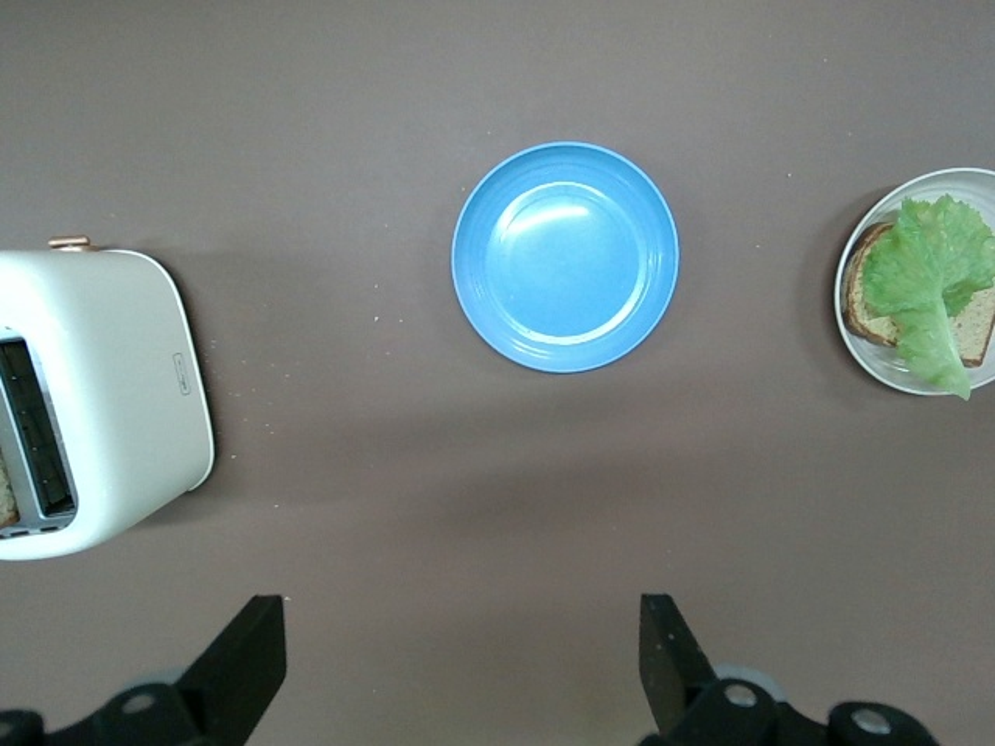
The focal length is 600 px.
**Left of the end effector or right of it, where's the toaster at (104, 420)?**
Left

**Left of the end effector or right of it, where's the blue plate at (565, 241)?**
Right

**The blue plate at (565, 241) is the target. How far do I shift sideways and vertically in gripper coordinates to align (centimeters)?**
6.6 cm to the right, 15.2 cm up

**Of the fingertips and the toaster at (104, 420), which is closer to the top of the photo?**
The toaster at (104, 420)

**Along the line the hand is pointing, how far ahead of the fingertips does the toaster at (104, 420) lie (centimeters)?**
Approx. 26.8 cm

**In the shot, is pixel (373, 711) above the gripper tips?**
No

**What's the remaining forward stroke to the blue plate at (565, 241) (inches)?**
Approx. 15.4 in

